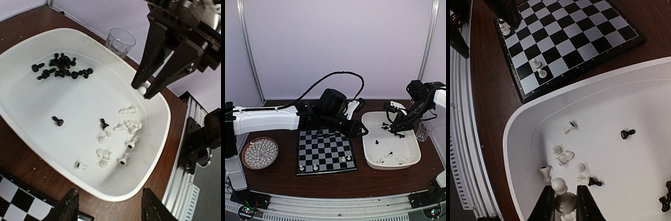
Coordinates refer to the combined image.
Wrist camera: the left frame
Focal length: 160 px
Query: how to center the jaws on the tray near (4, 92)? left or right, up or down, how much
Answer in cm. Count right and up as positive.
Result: -22.6, 1.6
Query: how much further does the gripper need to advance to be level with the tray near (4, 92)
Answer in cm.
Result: 20.6
